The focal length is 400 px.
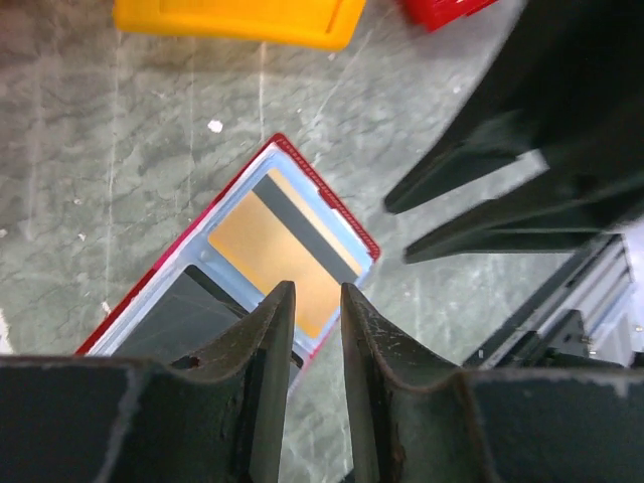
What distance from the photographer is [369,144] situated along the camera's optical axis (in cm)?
27.0

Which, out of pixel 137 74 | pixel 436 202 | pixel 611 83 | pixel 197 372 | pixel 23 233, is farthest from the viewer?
pixel 436 202

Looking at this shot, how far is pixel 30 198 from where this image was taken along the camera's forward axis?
6.23 inches

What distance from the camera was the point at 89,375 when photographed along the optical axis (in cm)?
3.3

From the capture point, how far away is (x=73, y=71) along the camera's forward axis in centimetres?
16.9

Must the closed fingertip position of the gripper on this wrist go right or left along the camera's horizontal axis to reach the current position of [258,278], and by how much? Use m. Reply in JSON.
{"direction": "left", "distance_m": 0.034}

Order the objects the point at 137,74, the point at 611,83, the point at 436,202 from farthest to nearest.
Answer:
the point at 436,202 > the point at 137,74 > the point at 611,83

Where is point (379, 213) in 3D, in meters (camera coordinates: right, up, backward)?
(0.041, 0.021, -0.273)

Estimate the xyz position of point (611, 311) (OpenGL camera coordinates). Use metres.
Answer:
(0.377, -0.088, -0.506)

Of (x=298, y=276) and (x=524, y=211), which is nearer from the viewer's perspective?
(x=524, y=211)

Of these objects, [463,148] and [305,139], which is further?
[305,139]

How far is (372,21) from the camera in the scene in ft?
0.91

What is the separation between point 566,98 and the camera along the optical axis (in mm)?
151

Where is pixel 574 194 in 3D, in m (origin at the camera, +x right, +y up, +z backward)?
(0.084, 0.016, -0.129)

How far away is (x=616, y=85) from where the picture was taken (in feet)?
0.42

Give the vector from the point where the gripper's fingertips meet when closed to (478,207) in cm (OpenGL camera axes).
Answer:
(6.1, 3.3, -0.6)

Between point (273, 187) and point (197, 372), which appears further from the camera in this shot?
point (273, 187)

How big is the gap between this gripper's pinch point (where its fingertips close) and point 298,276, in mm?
71

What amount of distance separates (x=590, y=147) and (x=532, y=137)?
0.186 ft

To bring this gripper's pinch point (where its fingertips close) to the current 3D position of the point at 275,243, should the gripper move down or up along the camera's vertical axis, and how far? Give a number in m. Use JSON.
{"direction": "up", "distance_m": 0.019}

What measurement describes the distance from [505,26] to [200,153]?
349 mm

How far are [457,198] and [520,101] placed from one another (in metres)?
0.19

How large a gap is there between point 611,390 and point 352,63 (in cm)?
26.8

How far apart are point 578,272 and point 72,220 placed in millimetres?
529

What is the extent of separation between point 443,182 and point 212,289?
0.12m

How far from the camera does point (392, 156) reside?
28.3 centimetres

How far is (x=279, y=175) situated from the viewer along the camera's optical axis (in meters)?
0.21
